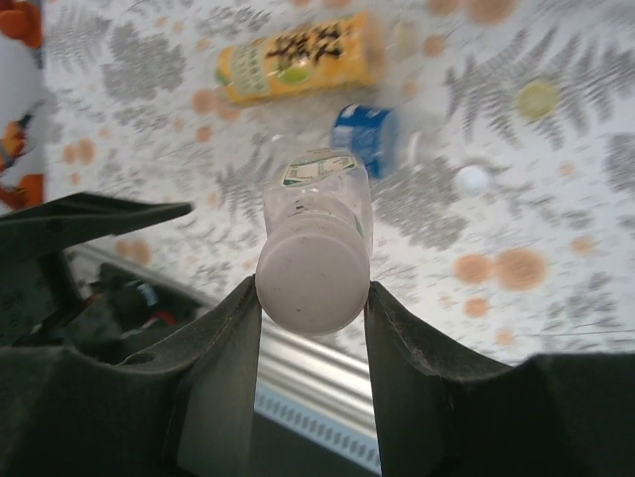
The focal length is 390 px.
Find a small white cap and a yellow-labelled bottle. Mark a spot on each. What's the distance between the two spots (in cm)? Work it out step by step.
Small white cap: at (471, 179), depth ≈ 36.4 cm
Yellow-labelled bottle: at (298, 55), depth ≈ 35.4 cm
Difference across the image ≈ 19.6 cm
Depth difference = 36.4 - 35.4 = 1.0 cm
Distance = sqrt(difference across the image^2 + depth difference^2) = sqrt(19.6^2 + 1.0^2) = 19.6 cm
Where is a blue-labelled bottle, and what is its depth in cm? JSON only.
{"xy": [362, 134], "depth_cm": 34.0}
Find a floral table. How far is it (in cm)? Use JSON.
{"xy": [596, 199], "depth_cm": 32.4}
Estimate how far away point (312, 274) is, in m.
0.132
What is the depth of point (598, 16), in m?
0.305
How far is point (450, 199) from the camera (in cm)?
37.5
